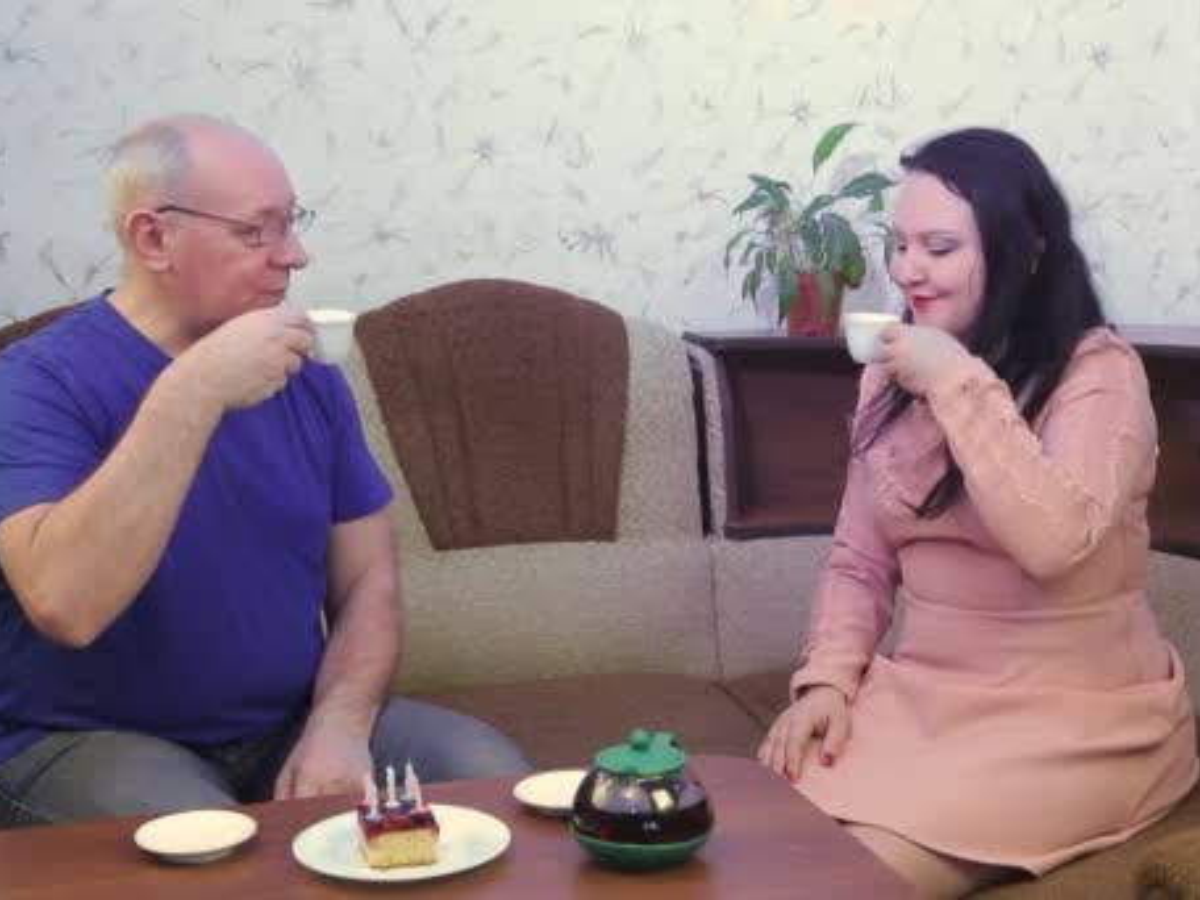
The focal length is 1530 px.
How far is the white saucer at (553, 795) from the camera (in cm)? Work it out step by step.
Edge pixels: (511, 792), (577, 792)
Physical size ≈ 6.2 cm
Apparent size = 577 − 511 = 66 px
Depth = focal length × physical size ÷ apparent size = 1530 × 6.2 ÷ 66 = 143.7 cm
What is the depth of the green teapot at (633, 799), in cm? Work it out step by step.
Edge pixels: (570, 816), (714, 816)
Physical size ≈ 11.9 cm
Apparent size = 714 − 570 = 144 px
Depth = focal length × physical size ÷ apparent size = 1530 × 11.9 ÷ 144 = 126.4 cm
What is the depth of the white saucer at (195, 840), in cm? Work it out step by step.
Edge pixels: (132, 836), (255, 836)
Physical size ≈ 10.5 cm
Apparent size = 255 − 132 = 123 px
Depth = focal length × physical size ÷ apparent size = 1530 × 10.5 ÷ 123 = 130.6 cm
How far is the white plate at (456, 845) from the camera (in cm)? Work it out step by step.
Edge pixels: (291, 854), (511, 834)
Physical size ≈ 18.9 cm
Apparent size = √((511 − 291)² + (854 − 834)²) = 221 px
Depth = focal length × physical size ÷ apparent size = 1530 × 18.9 ÷ 221 = 130.8 cm
